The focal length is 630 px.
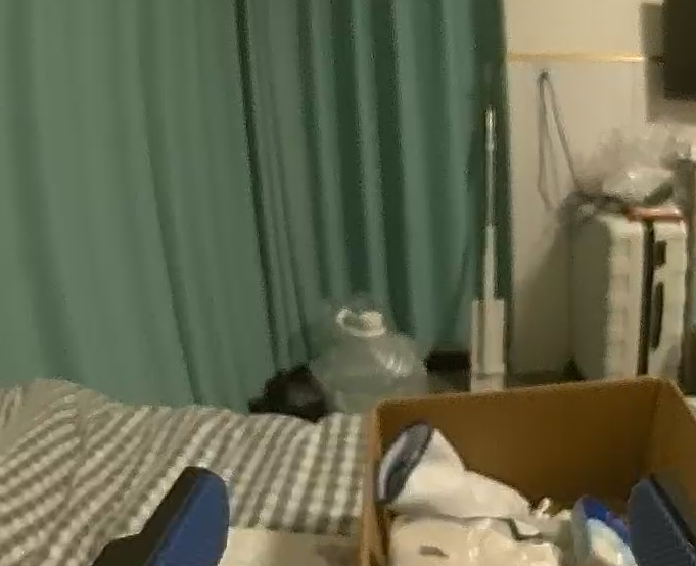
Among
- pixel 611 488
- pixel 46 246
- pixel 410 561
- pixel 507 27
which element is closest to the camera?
pixel 410 561

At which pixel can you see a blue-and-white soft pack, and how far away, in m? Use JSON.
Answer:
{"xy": [602, 532], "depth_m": 0.337}

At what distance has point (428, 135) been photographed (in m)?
2.21

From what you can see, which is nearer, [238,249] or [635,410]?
[635,410]

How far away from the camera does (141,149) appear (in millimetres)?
1443

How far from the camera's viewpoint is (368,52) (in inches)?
84.22

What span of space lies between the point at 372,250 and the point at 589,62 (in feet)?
3.40

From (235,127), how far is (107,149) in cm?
84.6

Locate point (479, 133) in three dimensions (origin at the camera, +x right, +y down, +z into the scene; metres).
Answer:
(0.465, -0.541, 2.189)

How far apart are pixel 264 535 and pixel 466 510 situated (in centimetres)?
16.4

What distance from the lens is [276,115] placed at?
2.20m

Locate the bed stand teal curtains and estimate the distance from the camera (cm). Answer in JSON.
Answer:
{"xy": [224, 88], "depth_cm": 198.2}

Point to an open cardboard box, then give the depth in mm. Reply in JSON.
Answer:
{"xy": [689, 445], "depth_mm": 368}

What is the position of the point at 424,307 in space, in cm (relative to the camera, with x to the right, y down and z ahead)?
(28.6, 9.0, 235.1)

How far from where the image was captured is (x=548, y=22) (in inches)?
78.19

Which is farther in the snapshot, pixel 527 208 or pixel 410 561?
pixel 527 208

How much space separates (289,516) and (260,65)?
75.69 inches

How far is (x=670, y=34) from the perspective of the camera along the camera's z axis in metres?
1.85

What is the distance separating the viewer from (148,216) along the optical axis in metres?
1.48

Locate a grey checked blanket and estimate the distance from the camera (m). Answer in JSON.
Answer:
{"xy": [19, 456], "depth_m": 0.531}

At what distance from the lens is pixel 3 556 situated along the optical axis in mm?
397
